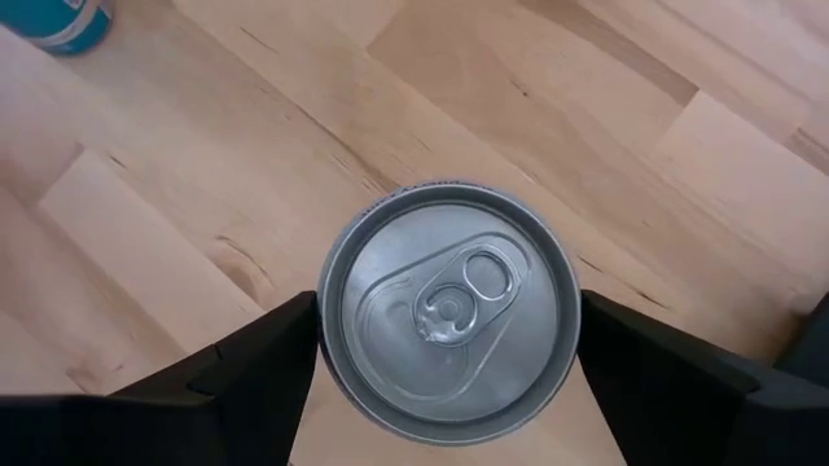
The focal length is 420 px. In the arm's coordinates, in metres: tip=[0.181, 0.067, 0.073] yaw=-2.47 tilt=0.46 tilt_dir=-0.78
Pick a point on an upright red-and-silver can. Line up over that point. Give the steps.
Upright red-and-silver can: pixel (448, 311)
Where the gripper would land: (450, 307)
Offset right in the image ≈ -0.001 m
Offset up in the image ≈ 0.000 m
Image right, in the arm's axes = (cos(yaw), sin(yaw)) = (cos(-2.47), sin(-2.47)) = (-0.783, -0.622)
Image up, in the arm's axes = (-sin(yaw), cos(yaw)) = (0.622, -0.783)
Move = offset right * image right + offset up * image up = -0.001 * (-0.783, -0.622) + 0.000 * (0.622, -0.783) = (0.001, 0.001) m
Target = tip + move = (0.181, 0.067) + (0.001, 0.001) = (0.182, 0.068) m
Distance to move = sqrt(0.001^2 + 0.001^2) = 0.001 m
Already lined up (within 0.02 m)? 0.001 < 0.02, so yes
